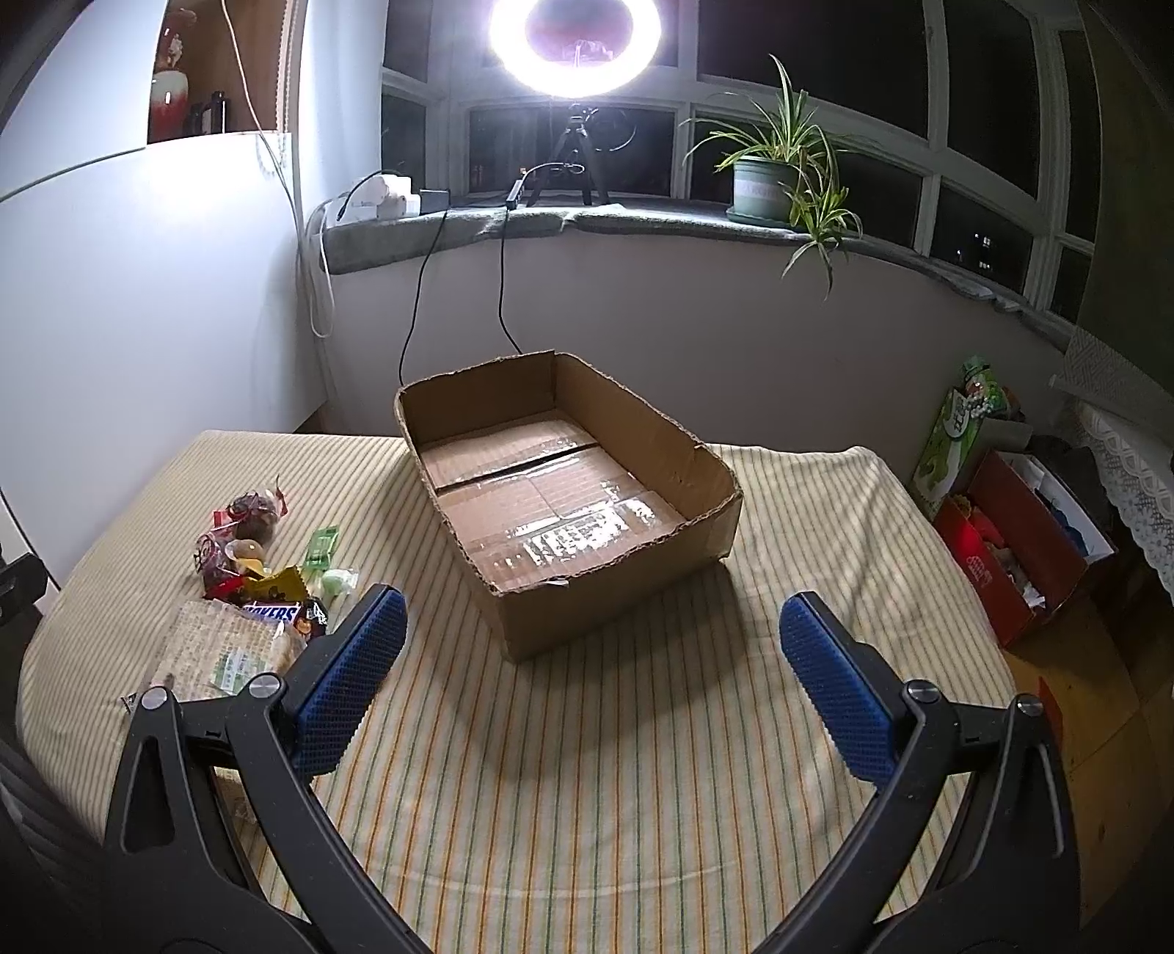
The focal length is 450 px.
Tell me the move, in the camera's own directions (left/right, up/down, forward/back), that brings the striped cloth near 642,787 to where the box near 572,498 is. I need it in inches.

Left by 1.5 inches, up by 5.0 inches and forward by 6.7 inches

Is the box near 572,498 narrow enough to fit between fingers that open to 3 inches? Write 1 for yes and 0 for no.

0

